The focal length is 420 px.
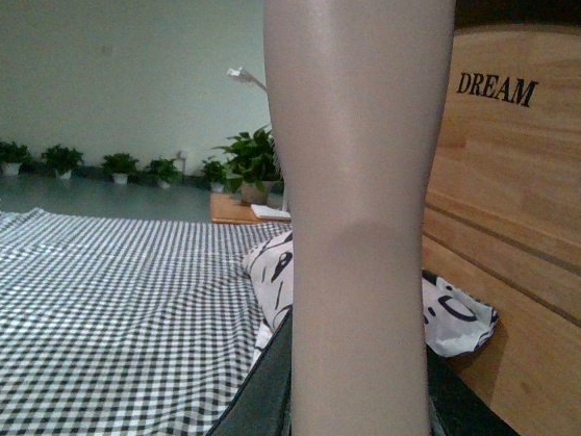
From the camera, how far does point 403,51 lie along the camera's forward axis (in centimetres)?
7.6

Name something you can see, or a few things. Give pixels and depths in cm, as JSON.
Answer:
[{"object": "mauve brush handle", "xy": [357, 177], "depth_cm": 7.3}]

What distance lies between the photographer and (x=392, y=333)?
68 millimetres

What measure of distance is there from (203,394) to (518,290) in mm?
506

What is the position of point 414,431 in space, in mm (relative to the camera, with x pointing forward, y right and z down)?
(65, 20, 34)

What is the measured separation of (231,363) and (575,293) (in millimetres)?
552

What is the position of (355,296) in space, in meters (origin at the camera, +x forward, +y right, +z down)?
(0.069, 0.011, 0.013)

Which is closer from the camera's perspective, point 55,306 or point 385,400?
point 385,400

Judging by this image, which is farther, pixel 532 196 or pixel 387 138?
pixel 532 196

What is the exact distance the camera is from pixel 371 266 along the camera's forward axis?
0.228 ft

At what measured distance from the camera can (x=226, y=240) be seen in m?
1.417

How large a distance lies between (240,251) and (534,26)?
3.219 feet

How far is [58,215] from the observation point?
1470mm

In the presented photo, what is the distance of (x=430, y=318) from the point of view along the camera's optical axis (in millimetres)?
658

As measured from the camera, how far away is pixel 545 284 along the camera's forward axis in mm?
552

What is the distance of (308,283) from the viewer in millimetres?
74

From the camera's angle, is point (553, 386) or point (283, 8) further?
point (553, 386)
